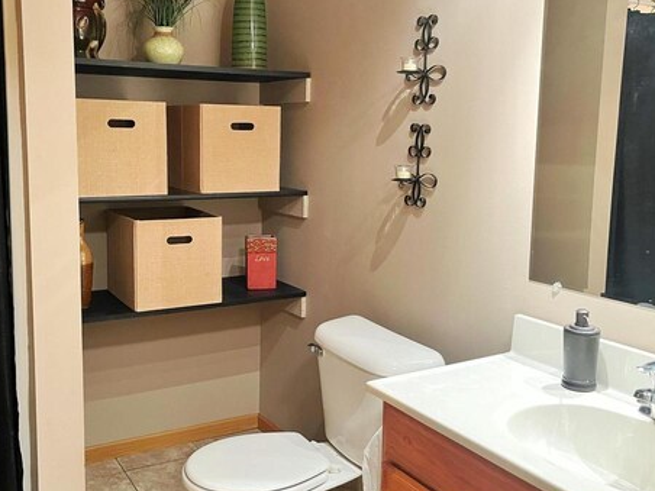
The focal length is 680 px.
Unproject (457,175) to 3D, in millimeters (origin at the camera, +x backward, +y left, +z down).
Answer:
(-2122, -396, -214)

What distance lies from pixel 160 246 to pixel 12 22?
1.08 m

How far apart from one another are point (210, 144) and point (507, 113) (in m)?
1.19

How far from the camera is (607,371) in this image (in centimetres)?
169

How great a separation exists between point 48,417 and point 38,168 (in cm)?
66

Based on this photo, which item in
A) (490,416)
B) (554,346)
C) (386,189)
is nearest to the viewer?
(490,416)

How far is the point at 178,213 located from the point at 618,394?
1.91 meters

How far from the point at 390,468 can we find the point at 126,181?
1442mm

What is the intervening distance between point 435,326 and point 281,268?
3.44ft

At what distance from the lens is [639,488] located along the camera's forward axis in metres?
1.51

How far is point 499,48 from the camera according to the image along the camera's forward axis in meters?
1.96

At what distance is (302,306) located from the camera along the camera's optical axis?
117 inches

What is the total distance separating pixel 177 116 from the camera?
2.83 metres

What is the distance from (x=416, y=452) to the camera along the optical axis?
1583mm

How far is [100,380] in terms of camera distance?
2942mm

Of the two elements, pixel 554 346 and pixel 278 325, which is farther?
pixel 278 325

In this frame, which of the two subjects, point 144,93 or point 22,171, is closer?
point 22,171

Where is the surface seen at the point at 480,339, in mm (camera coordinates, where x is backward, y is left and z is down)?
(-2094, -456, 282)

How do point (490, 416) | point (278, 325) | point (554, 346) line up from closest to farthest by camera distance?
point (490, 416) → point (554, 346) → point (278, 325)

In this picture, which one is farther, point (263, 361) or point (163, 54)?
point (263, 361)

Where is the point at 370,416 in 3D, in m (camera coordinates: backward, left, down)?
(-2.12, -0.13, 0.52)

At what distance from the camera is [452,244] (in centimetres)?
216

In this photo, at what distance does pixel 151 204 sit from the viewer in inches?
115
